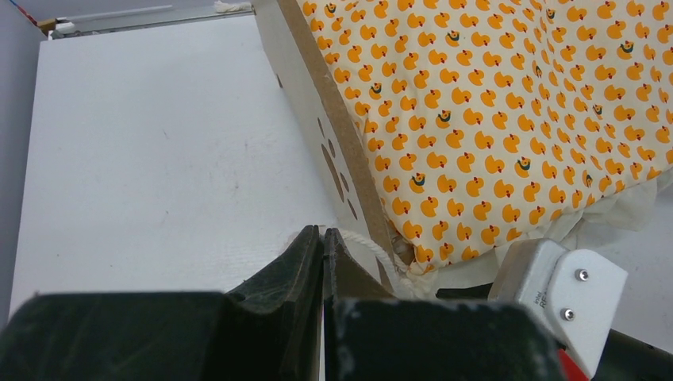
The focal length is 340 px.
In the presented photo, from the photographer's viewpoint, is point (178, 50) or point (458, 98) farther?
point (178, 50)

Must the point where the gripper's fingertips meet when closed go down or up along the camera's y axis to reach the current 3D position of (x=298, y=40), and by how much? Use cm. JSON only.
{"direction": "up", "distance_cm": 11.1}

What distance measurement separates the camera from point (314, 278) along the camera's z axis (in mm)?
109

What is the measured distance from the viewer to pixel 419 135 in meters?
0.302

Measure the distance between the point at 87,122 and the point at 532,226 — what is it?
57.9 centimetres

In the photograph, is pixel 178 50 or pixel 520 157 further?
pixel 178 50

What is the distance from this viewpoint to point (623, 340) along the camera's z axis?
199 mm

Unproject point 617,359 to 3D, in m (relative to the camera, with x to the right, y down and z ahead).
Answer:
(0.158, 0.092, 0.189)

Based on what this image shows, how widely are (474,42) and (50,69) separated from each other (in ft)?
1.971

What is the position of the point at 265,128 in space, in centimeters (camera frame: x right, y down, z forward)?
(-9.7, -9.4, 48.5)

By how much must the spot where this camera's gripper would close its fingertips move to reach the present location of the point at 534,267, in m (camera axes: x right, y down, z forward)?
(0.096, 0.016, 0.006)

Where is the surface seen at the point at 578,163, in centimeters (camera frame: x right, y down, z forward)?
(21.8, -2.8, 30.2)

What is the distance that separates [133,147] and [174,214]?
12.1cm

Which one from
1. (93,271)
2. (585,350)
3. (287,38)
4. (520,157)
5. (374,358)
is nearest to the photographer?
(374,358)

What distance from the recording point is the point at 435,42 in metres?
0.312

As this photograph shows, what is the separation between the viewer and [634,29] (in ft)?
1.073

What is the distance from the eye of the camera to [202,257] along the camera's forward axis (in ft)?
1.423

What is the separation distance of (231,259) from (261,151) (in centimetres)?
15.1

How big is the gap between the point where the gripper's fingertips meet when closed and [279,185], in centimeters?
31.9

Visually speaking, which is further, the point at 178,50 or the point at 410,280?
the point at 178,50

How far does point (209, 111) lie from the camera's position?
0.494 metres

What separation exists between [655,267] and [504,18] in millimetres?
365

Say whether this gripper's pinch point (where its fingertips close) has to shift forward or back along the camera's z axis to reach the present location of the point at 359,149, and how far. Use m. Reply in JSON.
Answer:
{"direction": "forward", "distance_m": 0.044}

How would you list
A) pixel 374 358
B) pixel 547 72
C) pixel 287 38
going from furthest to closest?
pixel 547 72
pixel 287 38
pixel 374 358

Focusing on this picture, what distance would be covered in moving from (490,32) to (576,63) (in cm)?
10.9

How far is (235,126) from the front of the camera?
48.6 centimetres

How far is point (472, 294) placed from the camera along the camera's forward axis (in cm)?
30.6
